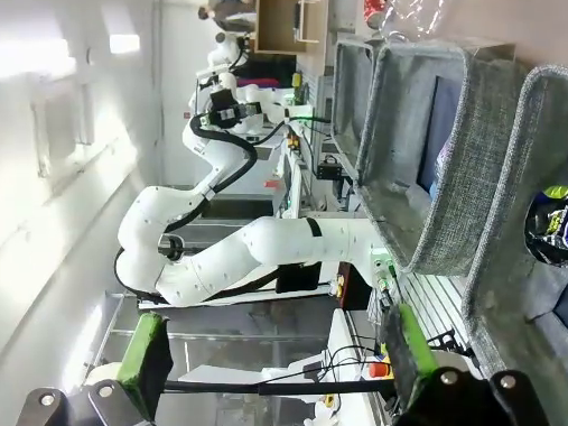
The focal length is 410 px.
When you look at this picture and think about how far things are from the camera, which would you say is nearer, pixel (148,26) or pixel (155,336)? pixel (155,336)
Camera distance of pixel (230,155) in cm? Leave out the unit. 98.6
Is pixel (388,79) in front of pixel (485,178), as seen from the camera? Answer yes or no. no
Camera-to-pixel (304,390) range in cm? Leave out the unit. 68.1
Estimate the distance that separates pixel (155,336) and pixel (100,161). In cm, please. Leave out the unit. 380.0
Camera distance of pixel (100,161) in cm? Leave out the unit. 349.2
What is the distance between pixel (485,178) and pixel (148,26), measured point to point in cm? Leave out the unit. 510.8
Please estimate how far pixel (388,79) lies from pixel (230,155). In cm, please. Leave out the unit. 51.1
